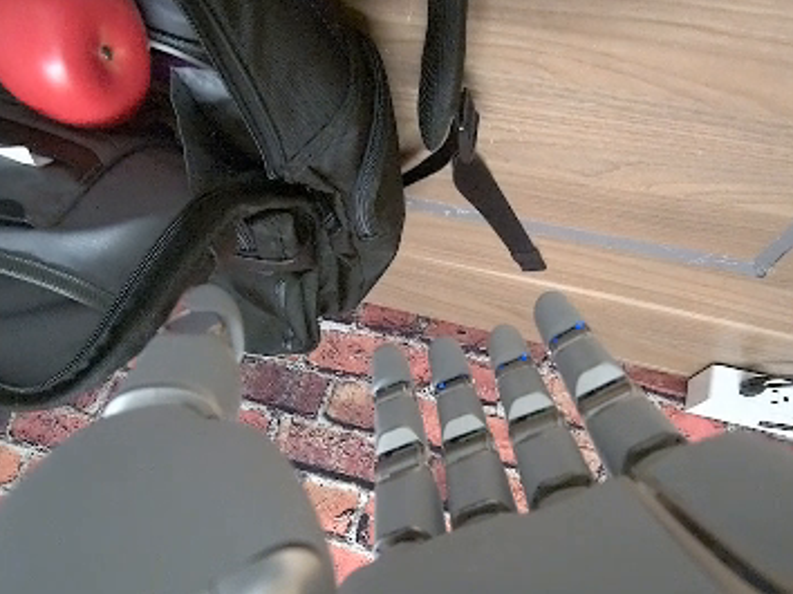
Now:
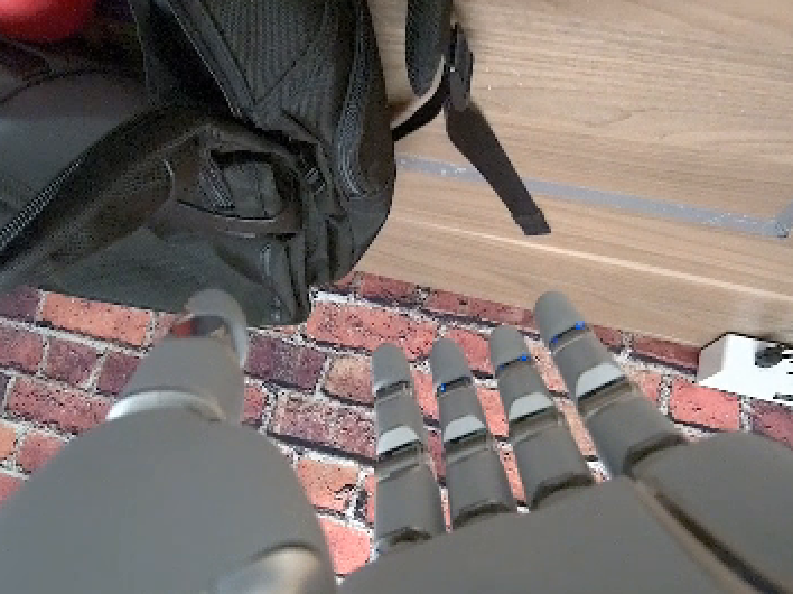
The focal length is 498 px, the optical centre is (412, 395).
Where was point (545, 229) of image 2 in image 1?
[541, 266]
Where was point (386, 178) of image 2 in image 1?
[397, 219]
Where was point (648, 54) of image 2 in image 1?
[636, 117]
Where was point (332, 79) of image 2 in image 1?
[354, 139]
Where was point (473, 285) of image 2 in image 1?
[472, 316]
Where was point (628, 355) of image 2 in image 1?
hidden
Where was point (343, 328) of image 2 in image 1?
[345, 355]
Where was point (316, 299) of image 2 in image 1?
[321, 328]
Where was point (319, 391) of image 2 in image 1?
[321, 415]
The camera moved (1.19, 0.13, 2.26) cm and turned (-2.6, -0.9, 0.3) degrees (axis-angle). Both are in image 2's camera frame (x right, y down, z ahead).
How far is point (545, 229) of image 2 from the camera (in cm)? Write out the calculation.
Match in image 1: (541, 266)
Lens distortion: small, but non-square pixels can throw off triangulation
Depth by eye ≈ 48.1 cm
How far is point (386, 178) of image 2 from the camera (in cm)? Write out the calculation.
Match in image 1: (397, 219)
Lens distortion: small, but non-square pixels can throw off triangulation
Depth by eye ≈ 34.7 cm
